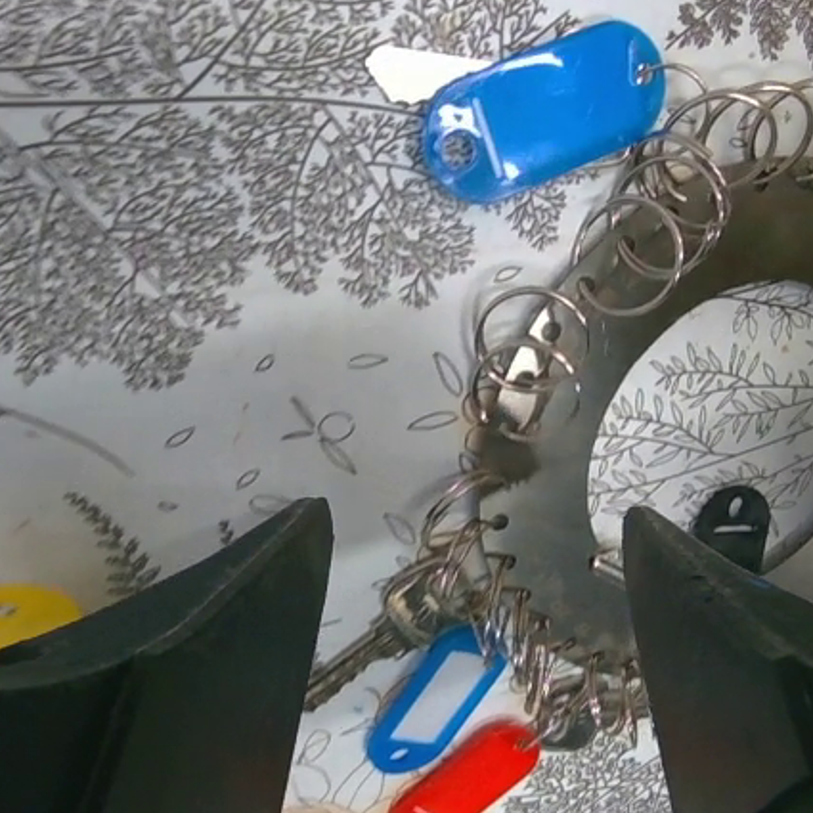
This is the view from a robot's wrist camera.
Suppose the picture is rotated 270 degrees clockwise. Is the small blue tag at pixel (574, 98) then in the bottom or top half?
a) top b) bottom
a
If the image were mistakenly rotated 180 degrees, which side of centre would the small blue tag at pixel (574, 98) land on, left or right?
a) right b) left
b
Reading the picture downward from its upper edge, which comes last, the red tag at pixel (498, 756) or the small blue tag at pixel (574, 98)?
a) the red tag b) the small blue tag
a
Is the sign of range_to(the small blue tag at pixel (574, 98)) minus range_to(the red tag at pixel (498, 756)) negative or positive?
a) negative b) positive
a
